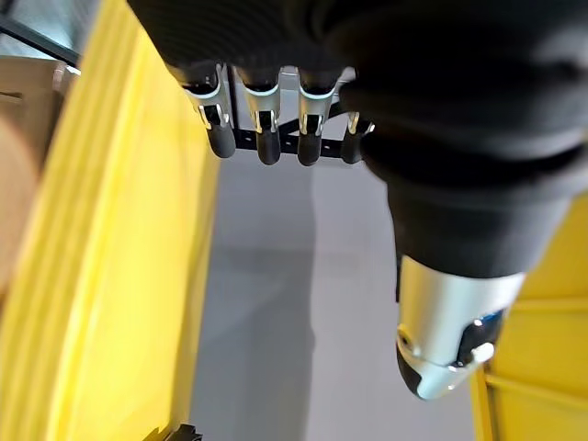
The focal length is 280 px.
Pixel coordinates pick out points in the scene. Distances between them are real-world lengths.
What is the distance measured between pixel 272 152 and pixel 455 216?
0.416ft

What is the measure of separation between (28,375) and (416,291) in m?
0.237

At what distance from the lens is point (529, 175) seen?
53mm

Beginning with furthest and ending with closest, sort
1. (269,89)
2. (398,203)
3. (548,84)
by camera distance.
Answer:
(269,89)
(398,203)
(548,84)

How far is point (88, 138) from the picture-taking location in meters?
0.227

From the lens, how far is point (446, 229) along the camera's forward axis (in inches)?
2.53

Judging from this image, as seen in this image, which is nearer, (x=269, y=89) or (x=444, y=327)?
(x=444, y=327)

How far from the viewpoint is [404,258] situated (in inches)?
3.14

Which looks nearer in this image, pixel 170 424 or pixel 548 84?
pixel 548 84

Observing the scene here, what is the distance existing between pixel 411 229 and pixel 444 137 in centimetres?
2.5

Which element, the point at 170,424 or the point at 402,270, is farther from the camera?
the point at 170,424

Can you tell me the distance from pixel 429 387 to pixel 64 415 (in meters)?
0.221

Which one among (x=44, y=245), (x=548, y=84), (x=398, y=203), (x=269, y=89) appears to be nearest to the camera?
(x=548, y=84)

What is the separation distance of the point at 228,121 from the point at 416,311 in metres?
0.133

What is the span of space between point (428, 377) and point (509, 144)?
107mm

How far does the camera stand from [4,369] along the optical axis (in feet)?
0.564

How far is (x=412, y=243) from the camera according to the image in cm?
7.3

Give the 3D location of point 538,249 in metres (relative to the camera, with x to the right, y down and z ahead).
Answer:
(0.055, 0.005, 0.064)

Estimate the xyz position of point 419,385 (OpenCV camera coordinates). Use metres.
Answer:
(0.056, 0.074, 0.130)

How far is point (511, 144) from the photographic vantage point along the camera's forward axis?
5.0 centimetres

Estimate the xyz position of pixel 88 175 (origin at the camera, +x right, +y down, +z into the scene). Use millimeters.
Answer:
(-165, -41, 217)

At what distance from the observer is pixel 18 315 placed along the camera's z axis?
18.2cm

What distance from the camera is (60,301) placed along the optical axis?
18.8 centimetres
